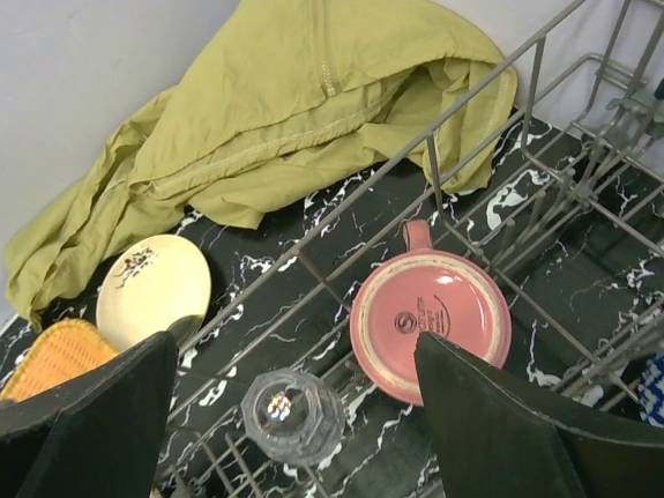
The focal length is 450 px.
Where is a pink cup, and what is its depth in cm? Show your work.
Position in the image: (429, 289)
Edges: (377, 384), (477, 267)
Size in the image = sqrt((477 - 377)^2 + (384 - 267)^2) = 154 px
Real size ≈ 8.3 cm
Distance from the camera = focal length * real size / size in the image = 450 * 8.3 / 154 = 24.3 cm
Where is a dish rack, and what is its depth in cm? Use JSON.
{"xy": [569, 193], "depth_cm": 35.1}
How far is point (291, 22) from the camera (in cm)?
46.5
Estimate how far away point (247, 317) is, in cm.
47.0
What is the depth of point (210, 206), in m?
0.496
